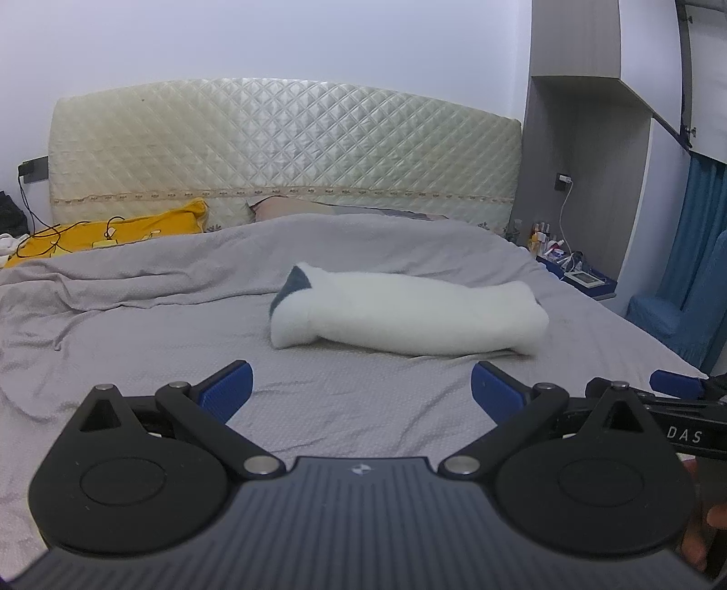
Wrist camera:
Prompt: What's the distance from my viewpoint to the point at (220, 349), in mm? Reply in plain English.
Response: Relative to the camera, the point at (220, 349) sits at a depth of 510 mm.

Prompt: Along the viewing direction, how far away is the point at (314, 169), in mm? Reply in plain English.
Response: Looking through the camera, the point at (314, 169) is about 1088 mm away.

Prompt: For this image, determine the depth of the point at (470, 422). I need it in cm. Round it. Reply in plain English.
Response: Measured from the camera, the point at (470, 422) is 38 cm away.

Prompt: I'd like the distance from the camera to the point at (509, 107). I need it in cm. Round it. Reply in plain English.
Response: The point at (509, 107) sits 131 cm from the camera.

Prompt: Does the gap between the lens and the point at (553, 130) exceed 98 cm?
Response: Yes

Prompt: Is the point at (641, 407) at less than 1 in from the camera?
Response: No

